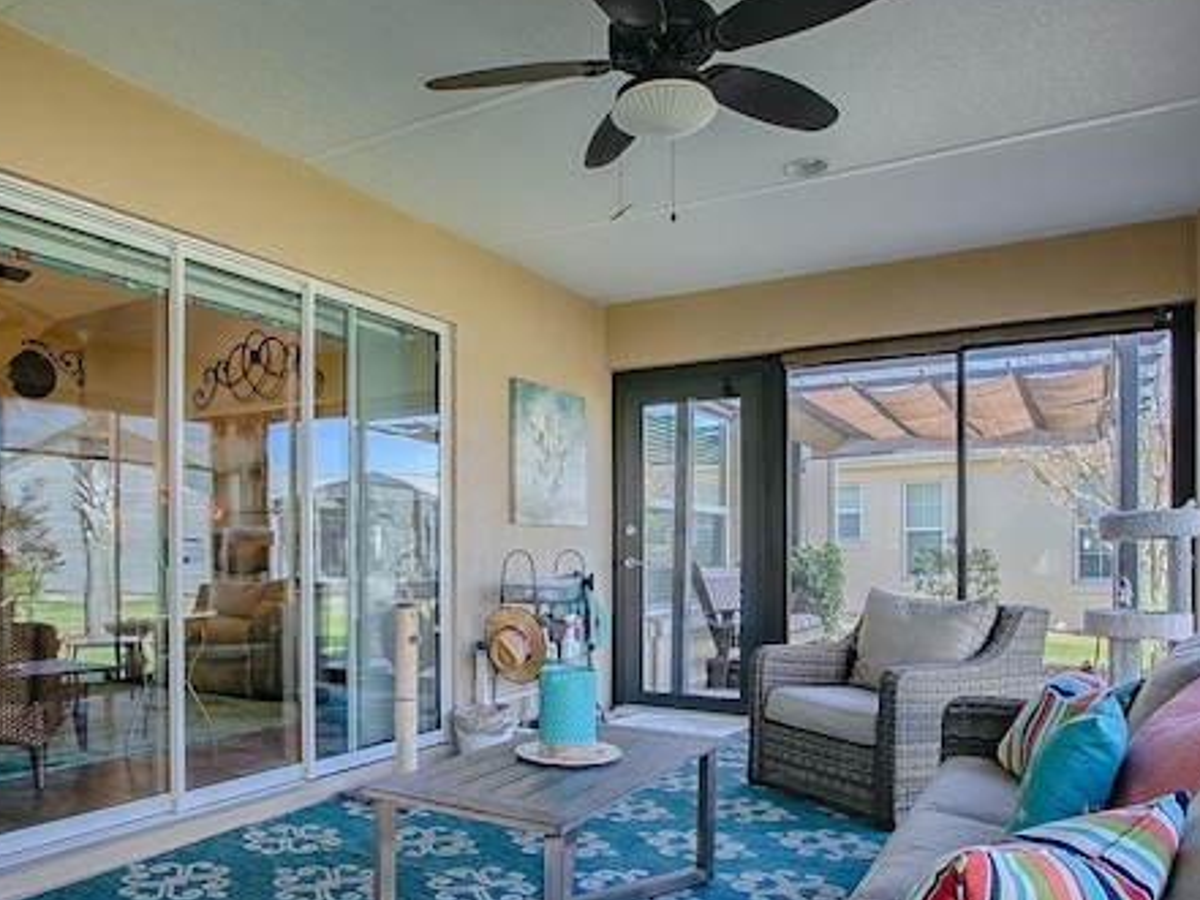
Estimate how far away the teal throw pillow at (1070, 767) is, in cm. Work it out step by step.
Endpoints: (1132, 685), (1010, 830)
Physical size ≈ 38.9 cm
Apparent size = √((1132 - 1010)² + (830 - 685)²) = 189 px
Focal length ≈ 900 px
Distance = focal length × physical size / apparent size = 900 × 38.9 / 189 = 185.2 cm
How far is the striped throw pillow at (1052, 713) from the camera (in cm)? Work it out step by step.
Endpoints: (1091, 670), (998, 764)
Physical size ≈ 36.7 cm
Apparent size = √((1091 - 998)² + (764 - 670)²) = 132 px
Distance = focal length × physical size / apparent size = 900 × 36.7 / 132 = 250.2 cm
